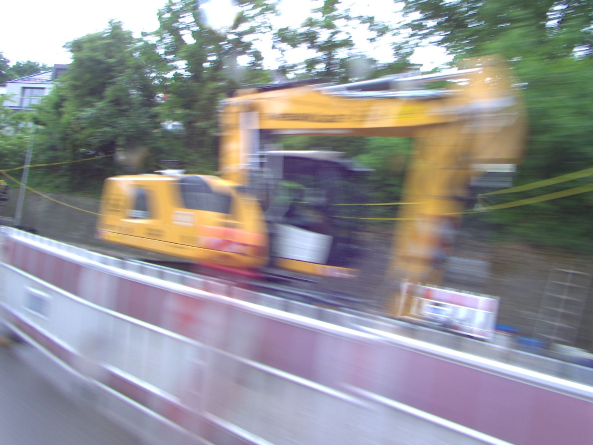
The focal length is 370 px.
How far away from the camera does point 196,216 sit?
4.83m

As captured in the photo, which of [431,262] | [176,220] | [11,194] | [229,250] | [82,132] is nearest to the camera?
[431,262]

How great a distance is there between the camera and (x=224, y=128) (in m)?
6.01

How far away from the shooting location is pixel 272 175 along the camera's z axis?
5801 mm

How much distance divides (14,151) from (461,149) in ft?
69.7

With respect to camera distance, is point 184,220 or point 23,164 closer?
point 184,220

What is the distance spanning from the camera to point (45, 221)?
16822 millimetres

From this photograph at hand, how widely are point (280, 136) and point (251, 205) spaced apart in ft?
4.17

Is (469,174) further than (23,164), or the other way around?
(23,164)

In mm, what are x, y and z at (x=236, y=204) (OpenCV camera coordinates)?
(-701, -201, 4339)

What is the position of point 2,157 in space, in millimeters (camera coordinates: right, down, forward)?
(-15200, -3205, 19647)

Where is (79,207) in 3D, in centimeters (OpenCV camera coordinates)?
(-937, -61, 1629)

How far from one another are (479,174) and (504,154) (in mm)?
289

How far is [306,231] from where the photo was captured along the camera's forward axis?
5.58 m

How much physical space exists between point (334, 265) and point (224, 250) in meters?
1.83

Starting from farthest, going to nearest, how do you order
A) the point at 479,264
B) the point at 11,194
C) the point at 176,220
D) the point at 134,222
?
the point at 11,194 → the point at 134,222 → the point at 176,220 → the point at 479,264

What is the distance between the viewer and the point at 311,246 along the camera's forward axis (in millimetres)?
5499

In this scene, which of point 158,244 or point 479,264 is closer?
point 479,264

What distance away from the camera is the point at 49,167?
18.6 meters

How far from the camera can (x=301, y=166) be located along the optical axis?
582 cm

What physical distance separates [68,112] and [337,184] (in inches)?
553

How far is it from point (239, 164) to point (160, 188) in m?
1.22

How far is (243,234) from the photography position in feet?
5.57
